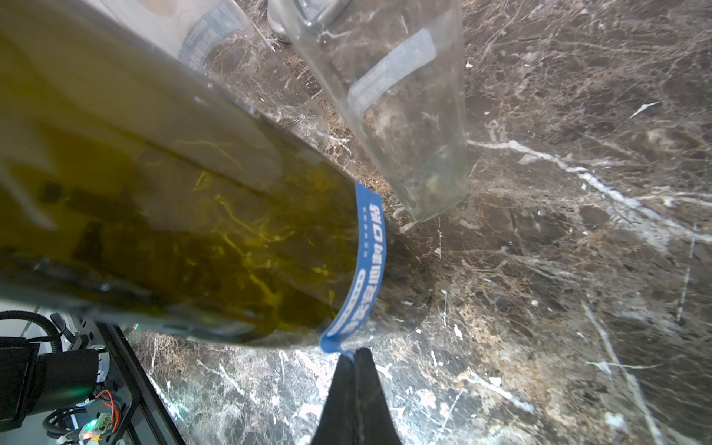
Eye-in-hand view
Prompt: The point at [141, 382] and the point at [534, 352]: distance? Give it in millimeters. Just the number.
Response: 442

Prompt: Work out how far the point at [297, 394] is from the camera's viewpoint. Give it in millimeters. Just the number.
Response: 231

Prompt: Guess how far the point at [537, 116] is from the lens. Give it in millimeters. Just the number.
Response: 210

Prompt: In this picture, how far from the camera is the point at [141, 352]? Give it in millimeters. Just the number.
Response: 340

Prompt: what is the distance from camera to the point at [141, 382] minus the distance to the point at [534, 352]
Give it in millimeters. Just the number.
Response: 152

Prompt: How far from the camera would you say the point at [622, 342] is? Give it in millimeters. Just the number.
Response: 154

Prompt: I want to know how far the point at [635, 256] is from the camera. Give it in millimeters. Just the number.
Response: 162

